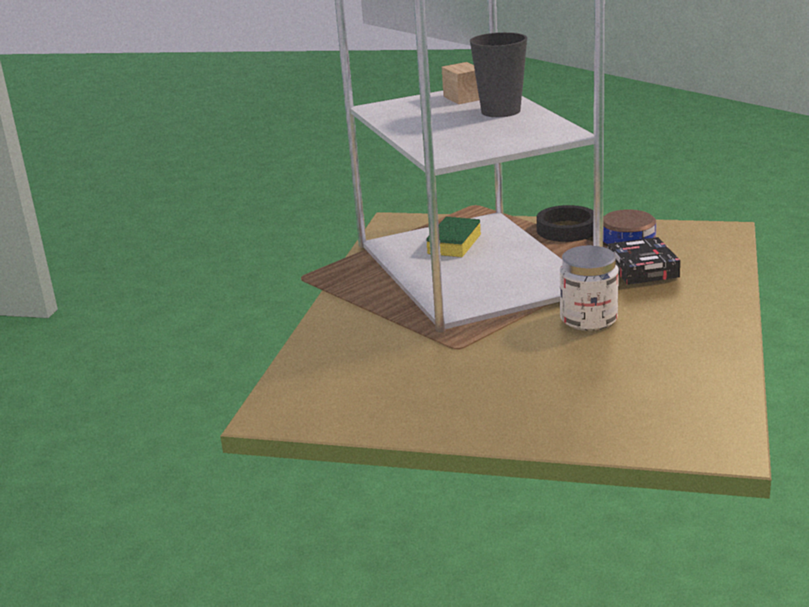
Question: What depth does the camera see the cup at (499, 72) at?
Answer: 5.2 ft

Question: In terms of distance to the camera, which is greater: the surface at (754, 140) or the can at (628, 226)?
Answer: the surface at (754, 140)

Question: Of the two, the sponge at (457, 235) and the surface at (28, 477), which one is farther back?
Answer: the surface at (28, 477)

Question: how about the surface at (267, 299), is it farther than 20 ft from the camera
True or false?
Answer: false

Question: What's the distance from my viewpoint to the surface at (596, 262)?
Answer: 4.9 ft

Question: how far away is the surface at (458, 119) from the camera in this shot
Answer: 5.3 ft

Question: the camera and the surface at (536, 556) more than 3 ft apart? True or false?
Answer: true

